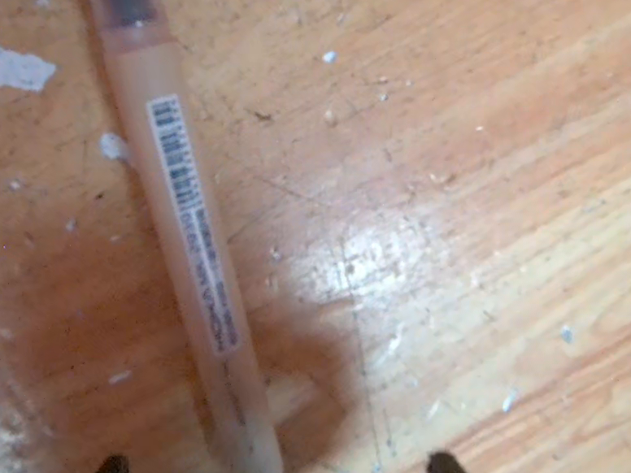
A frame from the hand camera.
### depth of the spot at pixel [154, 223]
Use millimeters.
97 mm

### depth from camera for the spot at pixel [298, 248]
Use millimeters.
109 mm

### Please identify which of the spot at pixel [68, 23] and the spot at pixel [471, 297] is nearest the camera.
the spot at pixel [68, 23]

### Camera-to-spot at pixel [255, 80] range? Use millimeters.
98 mm

